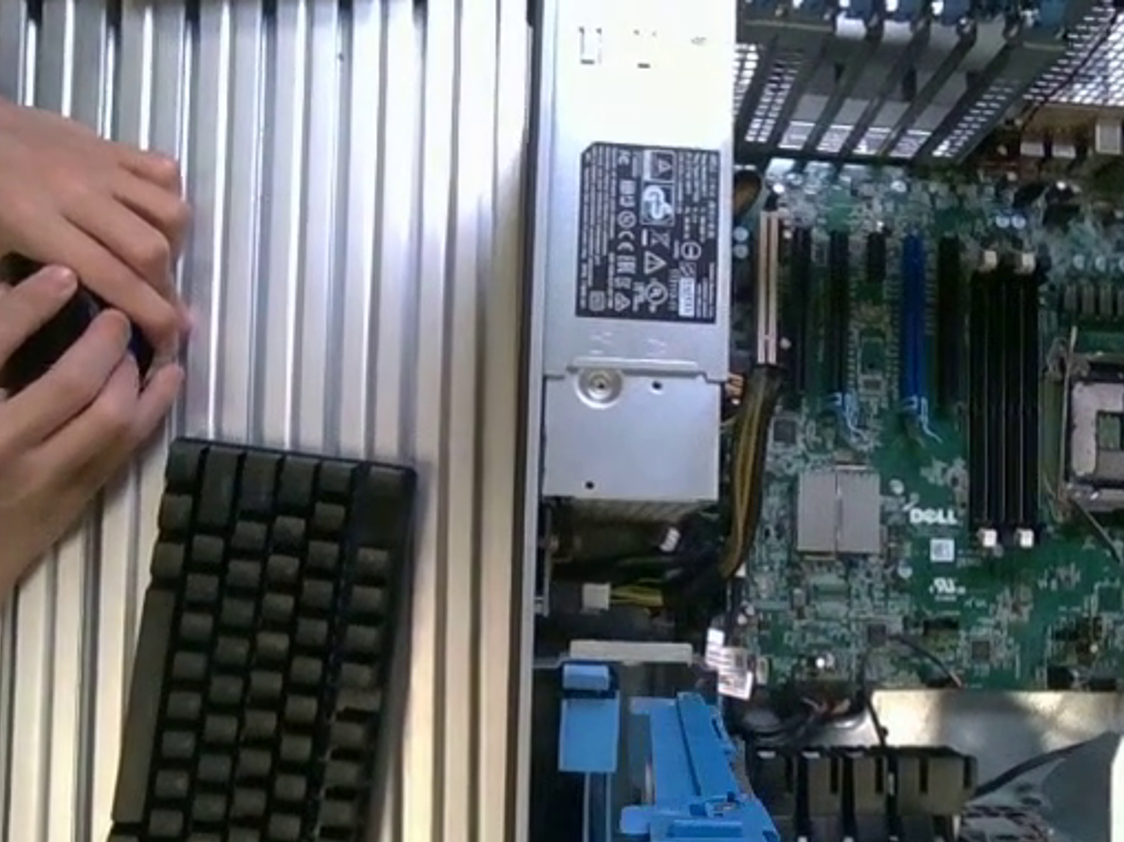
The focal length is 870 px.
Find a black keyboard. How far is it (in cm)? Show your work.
Location: (274, 600)
Endpoints: (124, 742), (372, 782)
Size in the image = sqrt((372 - 124)**2 + (782 - 742)**2) = 251 px
Real size ~ 12.1 cm
Distance from the camera = focal length * real size / size in the image = 870 * 12.1 / 251 = 41.9 cm
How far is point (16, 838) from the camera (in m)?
0.446
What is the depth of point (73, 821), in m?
0.448
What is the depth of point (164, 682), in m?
0.422
